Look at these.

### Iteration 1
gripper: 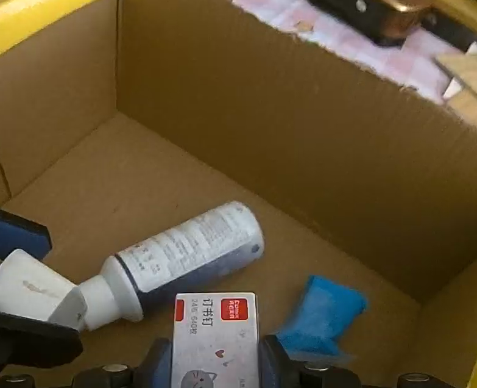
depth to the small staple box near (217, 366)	13 centimeters
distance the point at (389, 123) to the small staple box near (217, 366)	12 centimeters

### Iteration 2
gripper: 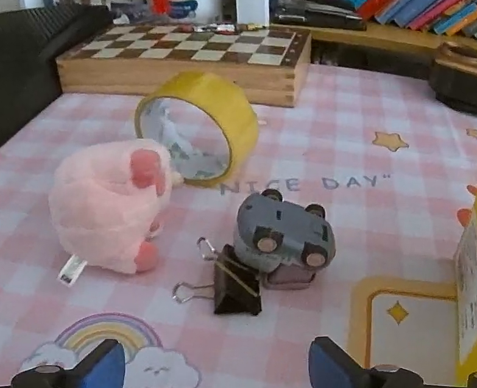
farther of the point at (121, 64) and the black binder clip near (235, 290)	the point at (121, 64)
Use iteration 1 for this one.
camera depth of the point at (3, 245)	15 centimeters
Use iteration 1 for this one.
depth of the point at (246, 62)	21 centimeters

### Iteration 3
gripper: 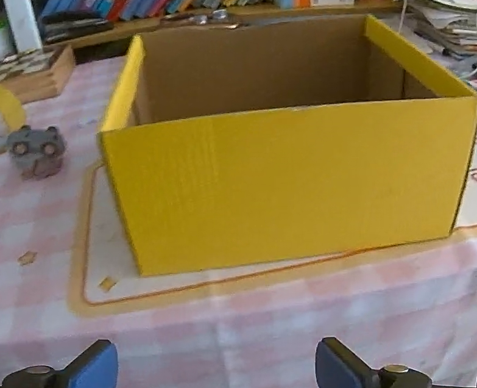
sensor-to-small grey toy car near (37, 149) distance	42 centimeters
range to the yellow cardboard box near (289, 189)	29 centimeters
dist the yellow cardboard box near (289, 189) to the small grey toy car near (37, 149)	27 centimeters

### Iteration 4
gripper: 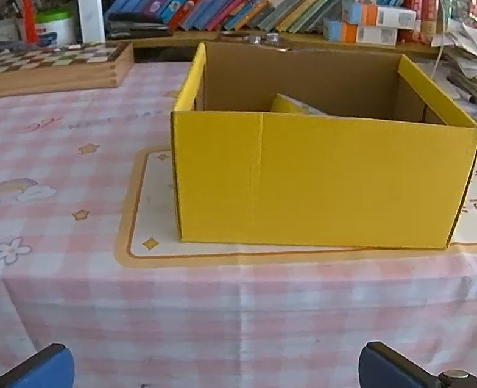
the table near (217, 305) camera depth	36 centimeters
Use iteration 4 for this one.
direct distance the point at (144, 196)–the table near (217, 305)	14 centimeters
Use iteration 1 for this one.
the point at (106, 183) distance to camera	26 centimeters
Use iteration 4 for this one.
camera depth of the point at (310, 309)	36 centimeters
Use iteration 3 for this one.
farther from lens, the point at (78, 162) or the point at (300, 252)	the point at (78, 162)
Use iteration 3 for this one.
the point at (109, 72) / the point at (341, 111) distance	53 centimeters
